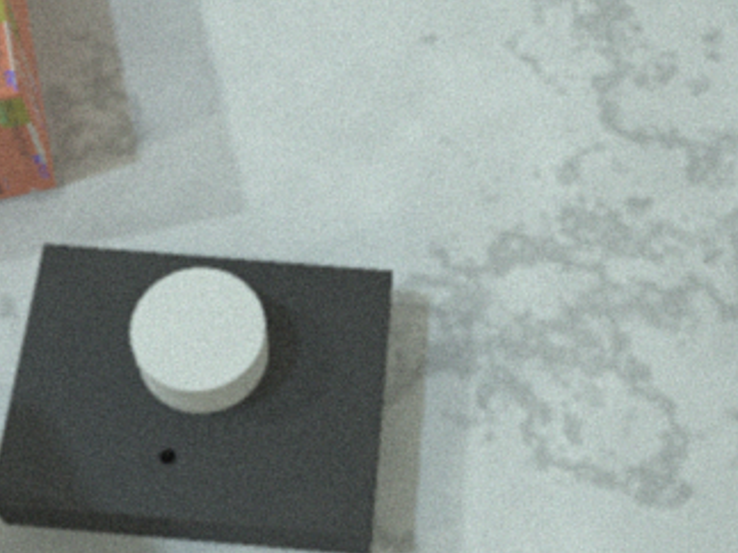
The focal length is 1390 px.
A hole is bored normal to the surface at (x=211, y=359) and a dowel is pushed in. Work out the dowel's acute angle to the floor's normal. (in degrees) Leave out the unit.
0
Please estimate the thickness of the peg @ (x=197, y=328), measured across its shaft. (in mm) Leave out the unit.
39
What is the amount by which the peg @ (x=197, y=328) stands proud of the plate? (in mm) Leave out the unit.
17
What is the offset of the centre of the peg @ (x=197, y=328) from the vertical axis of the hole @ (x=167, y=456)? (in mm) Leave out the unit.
34
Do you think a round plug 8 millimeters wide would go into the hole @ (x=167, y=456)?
Nope
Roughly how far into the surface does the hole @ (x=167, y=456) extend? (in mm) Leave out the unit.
10
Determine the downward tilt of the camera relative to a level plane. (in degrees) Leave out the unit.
64
